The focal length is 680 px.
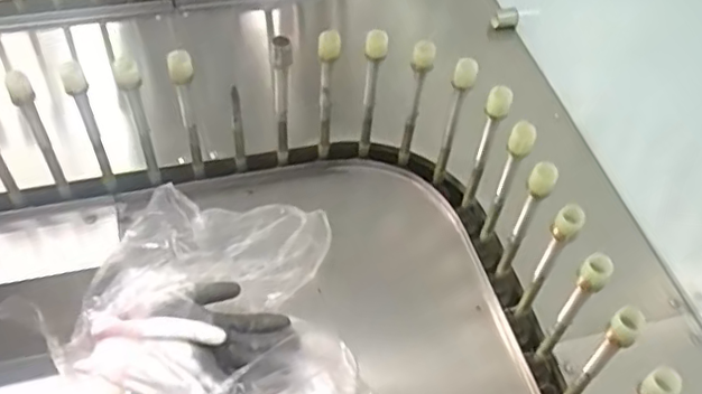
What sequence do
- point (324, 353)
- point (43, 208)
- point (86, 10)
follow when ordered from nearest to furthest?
1. point (324, 353)
2. point (43, 208)
3. point (86, 10)

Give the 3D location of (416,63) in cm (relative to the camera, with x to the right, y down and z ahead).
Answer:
(6.9, -14.1, 71.0)

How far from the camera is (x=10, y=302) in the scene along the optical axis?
0.731 metres

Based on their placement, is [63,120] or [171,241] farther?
[63,120]

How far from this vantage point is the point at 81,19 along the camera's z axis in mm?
972

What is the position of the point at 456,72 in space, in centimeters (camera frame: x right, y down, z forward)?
(10.7, -12.7, 68.5)

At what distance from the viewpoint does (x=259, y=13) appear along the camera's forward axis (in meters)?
1.045

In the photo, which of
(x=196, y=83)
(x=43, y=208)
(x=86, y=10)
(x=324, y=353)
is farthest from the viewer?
(x=196, y=83)

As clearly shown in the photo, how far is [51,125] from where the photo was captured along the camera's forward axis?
111.3 centimetres

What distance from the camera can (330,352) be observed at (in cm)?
67.4

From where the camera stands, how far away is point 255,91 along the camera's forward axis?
1117 millimetres

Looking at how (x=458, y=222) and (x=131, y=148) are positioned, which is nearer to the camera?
(x=458, y=222)

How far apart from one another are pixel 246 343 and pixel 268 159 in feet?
0.810

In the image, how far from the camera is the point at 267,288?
0.742 m

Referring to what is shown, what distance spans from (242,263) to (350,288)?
34.9 cm

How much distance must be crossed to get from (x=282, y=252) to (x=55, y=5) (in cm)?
53.2

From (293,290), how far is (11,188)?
13.10 inches

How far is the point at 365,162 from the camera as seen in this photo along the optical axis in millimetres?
840

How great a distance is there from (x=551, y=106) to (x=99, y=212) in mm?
607

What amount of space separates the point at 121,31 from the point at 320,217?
0.471 metres

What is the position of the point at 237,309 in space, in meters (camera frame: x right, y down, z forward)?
(-0.119, 0.117, 0.704)

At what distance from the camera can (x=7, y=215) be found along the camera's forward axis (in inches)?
29.39

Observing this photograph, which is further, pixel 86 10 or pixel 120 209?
pixel 86 10
